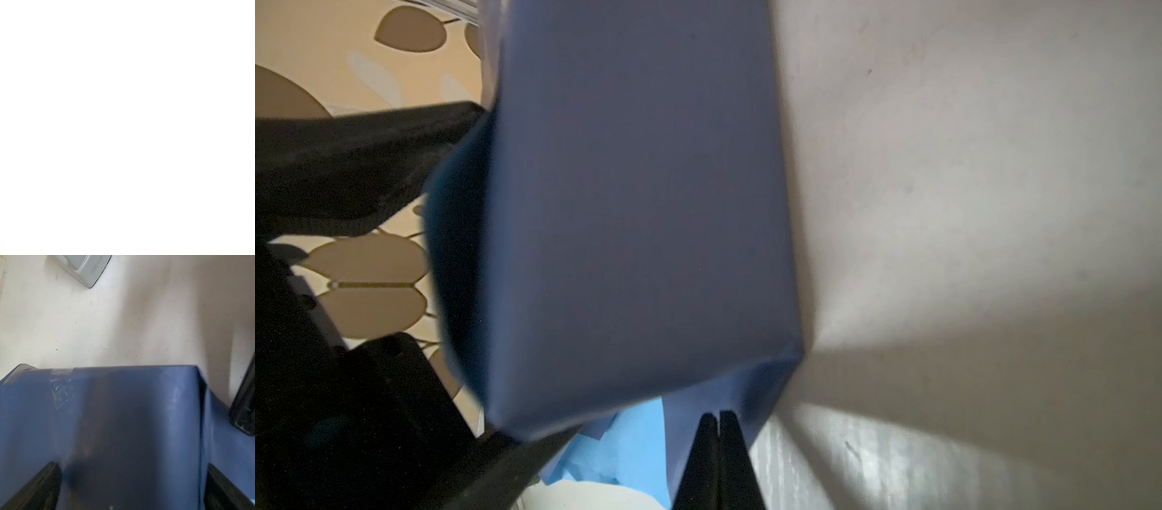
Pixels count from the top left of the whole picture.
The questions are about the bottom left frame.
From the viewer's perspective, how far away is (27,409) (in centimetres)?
11.6

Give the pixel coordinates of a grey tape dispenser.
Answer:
(81, 258)

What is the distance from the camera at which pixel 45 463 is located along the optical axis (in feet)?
0.339

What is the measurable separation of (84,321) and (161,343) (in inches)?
4.68

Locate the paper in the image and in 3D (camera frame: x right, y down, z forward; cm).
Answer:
(126, 413), at (0.0, 1.3, 7.6)

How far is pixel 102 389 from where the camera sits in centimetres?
8.5

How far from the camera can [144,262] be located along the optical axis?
184 millimetres

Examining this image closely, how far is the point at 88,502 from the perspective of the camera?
3.28 inches

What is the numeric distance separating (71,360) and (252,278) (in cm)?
20.7

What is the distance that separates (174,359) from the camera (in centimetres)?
15.0

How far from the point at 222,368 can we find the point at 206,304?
0.188 feet

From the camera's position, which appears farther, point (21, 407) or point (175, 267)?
point (175, 267)

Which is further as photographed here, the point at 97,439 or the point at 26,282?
the point at 26,282

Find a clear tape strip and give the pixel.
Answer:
[62, 389]

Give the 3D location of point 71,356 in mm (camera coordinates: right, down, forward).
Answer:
(-76, -34, 224)

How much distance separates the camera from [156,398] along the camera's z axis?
6.9 cm

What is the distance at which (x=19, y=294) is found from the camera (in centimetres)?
33.2

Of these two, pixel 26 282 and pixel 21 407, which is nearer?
pixel 21 407

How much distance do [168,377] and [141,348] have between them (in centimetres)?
10.7

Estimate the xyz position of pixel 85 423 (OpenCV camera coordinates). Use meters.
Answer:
(-0.023, 0.021, 0.090)
